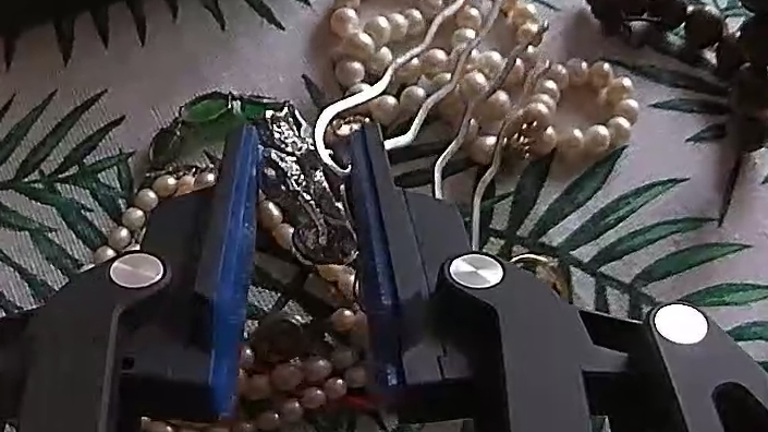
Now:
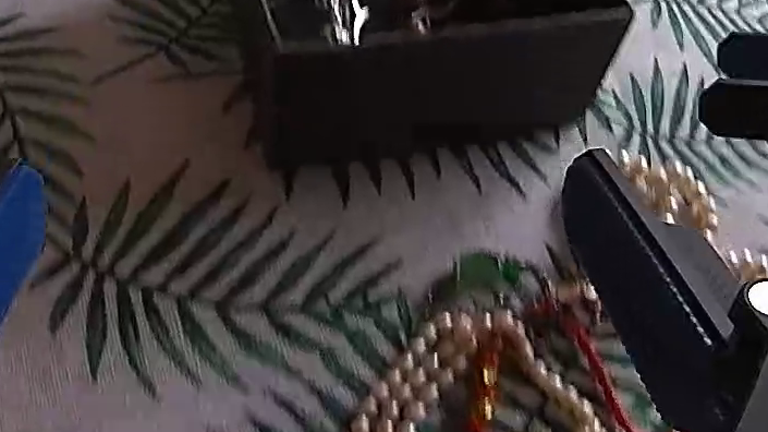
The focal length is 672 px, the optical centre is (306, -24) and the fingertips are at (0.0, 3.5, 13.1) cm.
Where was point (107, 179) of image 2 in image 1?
out of view
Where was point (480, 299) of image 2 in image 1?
[213, 150]
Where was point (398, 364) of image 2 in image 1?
[112, 236]
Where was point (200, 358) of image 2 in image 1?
out of view
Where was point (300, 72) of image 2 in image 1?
out of view
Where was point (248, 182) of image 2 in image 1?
out of view
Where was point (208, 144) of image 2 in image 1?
out of view
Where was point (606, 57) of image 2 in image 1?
out of view
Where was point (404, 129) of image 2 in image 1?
out of view
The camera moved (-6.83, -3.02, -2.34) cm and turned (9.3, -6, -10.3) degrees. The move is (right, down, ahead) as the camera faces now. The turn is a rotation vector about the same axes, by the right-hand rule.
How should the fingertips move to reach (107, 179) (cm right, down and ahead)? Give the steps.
In image 1: out of view, so can't triangulate
Depth ≈ 20.6 cm
Right of the camera ≈ -6.5 cm
Down from the camera ≈ 6.6 cm
From the fingertips = (right, down, depth) - fingertips = (-6.5, 6.6, 20.6) - (0.0, 3.5, 13.1) = (-6.5, 3.1, 7.5) cm
Between the fingers? no
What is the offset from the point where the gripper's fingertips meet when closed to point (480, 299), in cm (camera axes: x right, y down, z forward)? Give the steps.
In image 1: (213, 150)
Lens distortion: too large to triangulate
Depth ≈ 17.9 cm
Right of the camera ≈ 5.2 cm
Down from the camera ≈ 9.6 cm
From the fingertips = (right, down, depth) - fingertips = (5.2, 9.6, 17.9) - (0.0, 3.5, 13.1) = (5.2, 6.1, 4.8) cm
Between the fingers? no
